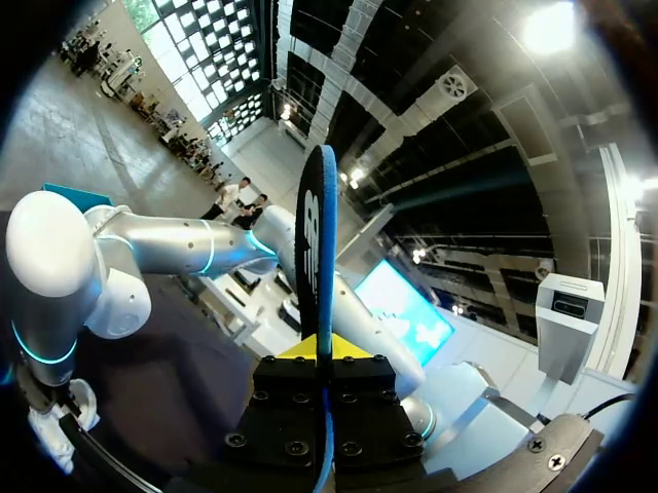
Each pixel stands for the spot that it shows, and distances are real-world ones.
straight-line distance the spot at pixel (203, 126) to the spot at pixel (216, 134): 0.8 m
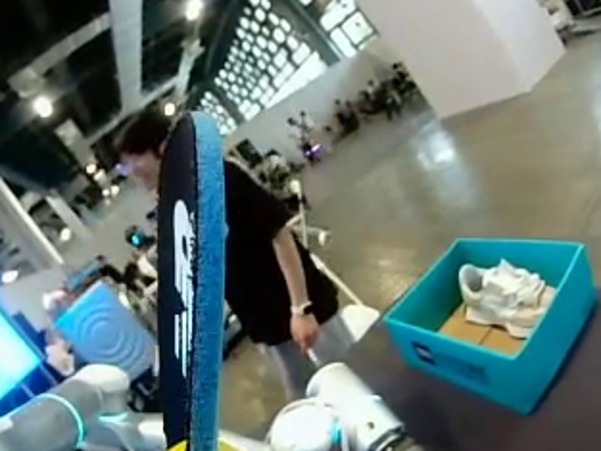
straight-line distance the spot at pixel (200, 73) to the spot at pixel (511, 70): 5.9 m
